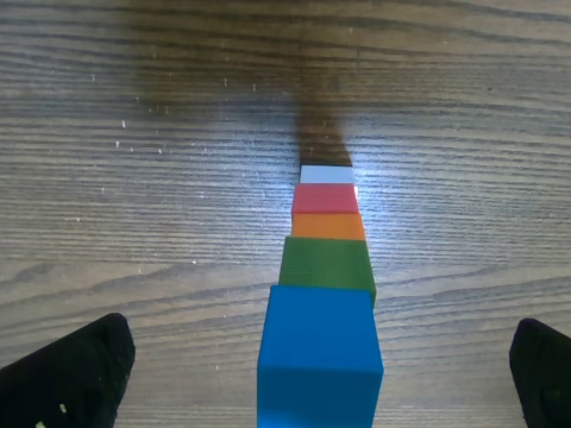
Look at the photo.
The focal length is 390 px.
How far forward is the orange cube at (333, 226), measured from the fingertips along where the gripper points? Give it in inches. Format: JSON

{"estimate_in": 1.9}

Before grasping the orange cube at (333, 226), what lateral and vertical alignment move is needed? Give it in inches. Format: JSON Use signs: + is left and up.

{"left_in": -0.2, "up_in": 0.2}

